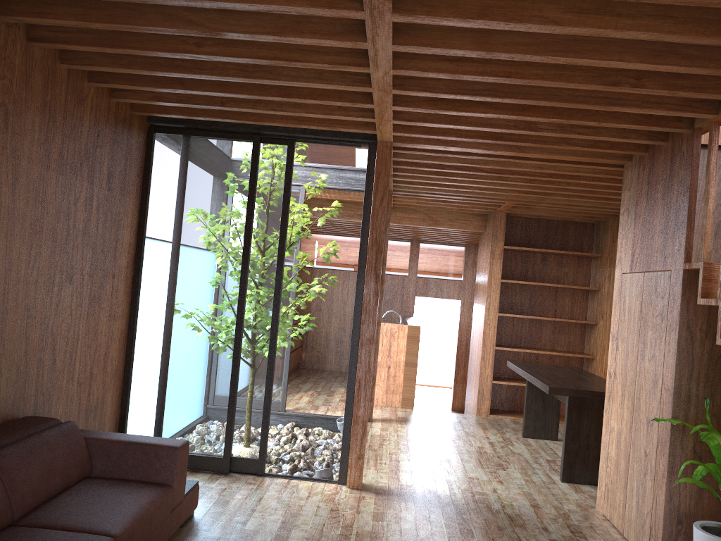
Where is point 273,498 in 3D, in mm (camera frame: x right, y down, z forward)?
(-588, 1357, 3780)

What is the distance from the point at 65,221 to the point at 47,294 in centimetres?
40

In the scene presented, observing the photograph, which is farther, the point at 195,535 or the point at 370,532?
the point at 370,532

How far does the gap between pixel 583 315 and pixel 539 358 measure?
0.71 meters

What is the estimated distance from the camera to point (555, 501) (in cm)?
421

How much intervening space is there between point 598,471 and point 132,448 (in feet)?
11.0

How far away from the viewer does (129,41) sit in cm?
281

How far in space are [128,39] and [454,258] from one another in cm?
722

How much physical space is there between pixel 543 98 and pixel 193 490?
8.81ft

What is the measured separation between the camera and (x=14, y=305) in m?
2.91

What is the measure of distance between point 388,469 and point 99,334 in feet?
7.29

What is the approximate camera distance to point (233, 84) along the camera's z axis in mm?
3358

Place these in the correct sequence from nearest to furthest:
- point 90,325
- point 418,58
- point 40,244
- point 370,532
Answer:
1. point 418,58
2. point 40,244
3. point 370,532
4. point 90,325

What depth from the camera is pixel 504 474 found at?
15.5 ft

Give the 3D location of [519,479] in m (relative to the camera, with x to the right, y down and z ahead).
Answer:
(1.11, 1.53, 4.64)

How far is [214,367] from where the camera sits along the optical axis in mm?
4178

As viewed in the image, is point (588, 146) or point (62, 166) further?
point (588, 146)

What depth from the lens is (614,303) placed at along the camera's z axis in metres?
4.15

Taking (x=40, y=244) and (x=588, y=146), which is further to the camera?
(x=588, y=146)

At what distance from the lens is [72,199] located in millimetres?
3330

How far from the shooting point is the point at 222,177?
13.8ft

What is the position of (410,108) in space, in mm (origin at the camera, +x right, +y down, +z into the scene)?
(214, -883, 3336)

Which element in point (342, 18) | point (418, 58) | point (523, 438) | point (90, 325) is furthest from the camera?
point (523, 438)
